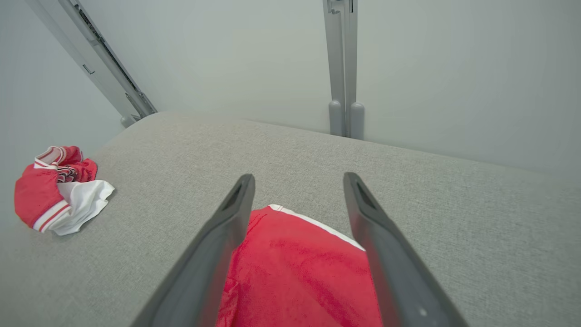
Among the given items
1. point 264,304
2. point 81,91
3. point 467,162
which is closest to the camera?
point 264,304

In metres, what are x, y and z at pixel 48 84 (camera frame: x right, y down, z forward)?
(-0.783, -0.253, 0.683)

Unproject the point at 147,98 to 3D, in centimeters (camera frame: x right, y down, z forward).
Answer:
(-74.5, -33.4, 114.8)

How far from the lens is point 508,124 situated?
50.0 cm

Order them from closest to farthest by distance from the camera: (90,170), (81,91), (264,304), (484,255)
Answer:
1. (264,304)
2. (484,255)
3. (90,170)
4. (81,91)

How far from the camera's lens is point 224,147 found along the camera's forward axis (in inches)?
16.20

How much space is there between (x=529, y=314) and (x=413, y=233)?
4.21 inches

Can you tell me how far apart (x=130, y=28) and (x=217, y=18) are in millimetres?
449

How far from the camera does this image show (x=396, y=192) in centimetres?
28.0

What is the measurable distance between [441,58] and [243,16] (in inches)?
19.94

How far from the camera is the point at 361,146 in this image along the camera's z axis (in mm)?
365

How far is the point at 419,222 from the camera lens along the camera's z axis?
24.7 centimetres

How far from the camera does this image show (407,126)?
0.626 m

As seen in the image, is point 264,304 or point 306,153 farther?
point 306,153

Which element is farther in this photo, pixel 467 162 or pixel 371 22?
pixel 371 22

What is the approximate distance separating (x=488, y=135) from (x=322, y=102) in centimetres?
43.6

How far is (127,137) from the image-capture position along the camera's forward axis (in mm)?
532

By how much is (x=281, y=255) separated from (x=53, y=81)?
97.8 centimetres

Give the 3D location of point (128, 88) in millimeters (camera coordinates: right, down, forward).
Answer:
(-809, -369, 1097)

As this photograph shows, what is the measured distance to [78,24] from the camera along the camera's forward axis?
878mm

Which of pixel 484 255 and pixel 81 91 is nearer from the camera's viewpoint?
pixel 484 255

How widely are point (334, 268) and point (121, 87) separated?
132.8 centimetres

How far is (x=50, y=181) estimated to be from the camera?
0.335 meters
